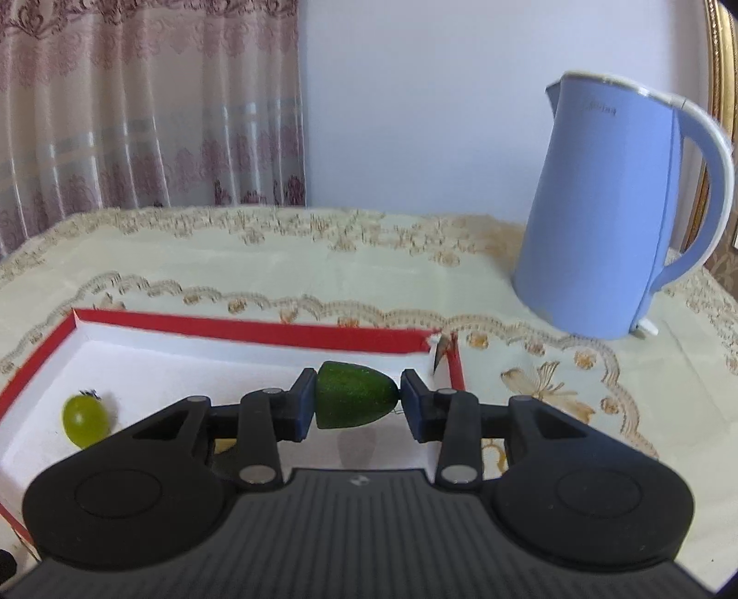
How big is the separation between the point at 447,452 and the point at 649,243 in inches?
11.24

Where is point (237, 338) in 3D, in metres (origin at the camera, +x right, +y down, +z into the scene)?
(-0.086, 0.032, 0.231)

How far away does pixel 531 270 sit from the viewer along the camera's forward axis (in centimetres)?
30.3

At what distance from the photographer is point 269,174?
1.191m

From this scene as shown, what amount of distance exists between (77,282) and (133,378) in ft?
0.807

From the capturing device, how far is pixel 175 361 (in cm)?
23.4

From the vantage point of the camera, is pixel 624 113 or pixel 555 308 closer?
pixel 624 113

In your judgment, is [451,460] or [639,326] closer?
[451,460]

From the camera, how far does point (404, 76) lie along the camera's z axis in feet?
2.956

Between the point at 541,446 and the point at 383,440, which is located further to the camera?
the point at 383,440

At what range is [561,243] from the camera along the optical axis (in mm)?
263

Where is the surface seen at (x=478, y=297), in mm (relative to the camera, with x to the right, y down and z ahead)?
(115, 4, 319)

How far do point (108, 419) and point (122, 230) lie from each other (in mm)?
430

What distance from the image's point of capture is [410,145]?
101.1 centimetres

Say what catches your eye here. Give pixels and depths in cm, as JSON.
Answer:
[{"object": "avocado", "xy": [353, 401], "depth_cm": 12.7}]

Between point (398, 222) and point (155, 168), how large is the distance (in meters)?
0.775

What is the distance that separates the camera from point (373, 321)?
0.931 ft

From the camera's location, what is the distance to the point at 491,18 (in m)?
0.683
